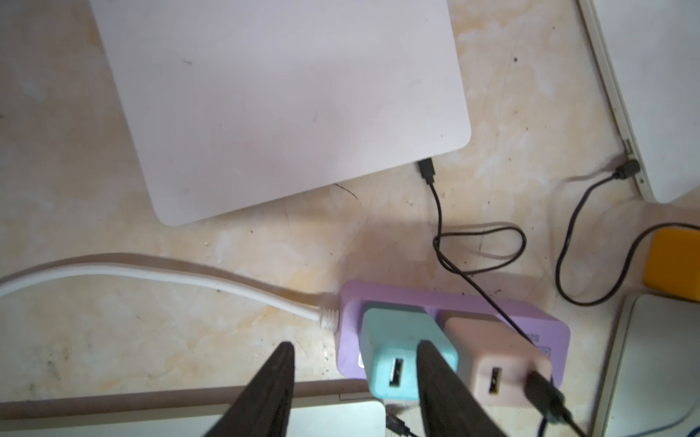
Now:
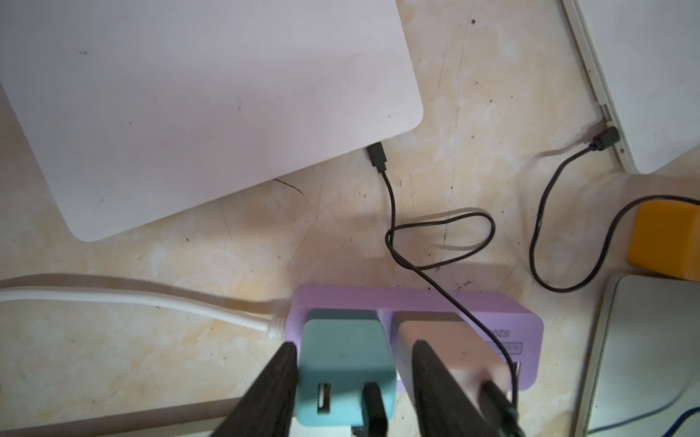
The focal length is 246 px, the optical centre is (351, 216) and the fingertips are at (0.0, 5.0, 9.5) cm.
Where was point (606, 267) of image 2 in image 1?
[624, 286]
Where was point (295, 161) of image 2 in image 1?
[358, 168]
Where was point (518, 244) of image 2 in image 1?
[545, 259]
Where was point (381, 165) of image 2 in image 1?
[429, 177]
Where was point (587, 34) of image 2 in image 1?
[614, 77]
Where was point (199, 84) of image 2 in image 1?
[284, 97]
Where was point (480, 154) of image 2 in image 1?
[515, 175]
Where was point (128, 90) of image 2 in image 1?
[223, 96]
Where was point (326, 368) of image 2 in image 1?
[400, 346]
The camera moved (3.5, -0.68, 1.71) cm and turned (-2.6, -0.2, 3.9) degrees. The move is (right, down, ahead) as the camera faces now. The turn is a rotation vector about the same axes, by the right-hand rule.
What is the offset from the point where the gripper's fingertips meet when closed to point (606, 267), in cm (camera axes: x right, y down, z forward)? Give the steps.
Match in image 1: (624, 286)
Lens distortion: small
Corrected for the turn = (624, 286) rotated by (2.6, 0.2, -3.9) degrees = (627, 256)
Parallax in x = 627 - 606 = 21 px
Pixels from centre = 627 - 351 = 276 px
Depth = (focal length * move right - pixels from centre * move ahead) / parallax = (246 * 3.5 - 276 * 1.71) / 21 = (861 - 471.96) / 21 = 389.04 / 21 = 18.5 cm
Right of the camera ~ 19.2 cm
Down from the camera ~ 3.6 cm
From the fingertips = (right, down, depth) - fingertips = (19.2, 3.6, 18.5) - (0.0, 5.0, 9.5) = (19.2, -1.4, 9.0) cm
Would the fingertips close on that exact spot? no
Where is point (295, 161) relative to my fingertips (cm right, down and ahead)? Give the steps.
Match in image 1: (358, 168)
Lens distortion: small
Corrected for the turn = (358, 168) rotated by (2.6, 0.2, -3.9) degrees = (355, 156)
Parallax in x = 355 - 295 = 60 px
Pixels from centre = 355 - 351 = 4 px
Depth = (focal length * move right - pixels from centre * move ahead) / parallax = (246 * 3.5 - 4 * 1.71) / 60 = (861 - 6.84) / 60 = 854.16 / 60 = 14.2 cm
Right of the camera ~ -3.3 cm
Down from the camera ~ -3.0 cm
From the fingertips = (right, down, depth) - fingertips = (-3.3, -3.0, 14.2) - (0.0, 5.0, 9.5) = (-3.3, -8.0, 4.7) cm
Would the fingertips close on that exact spot? no
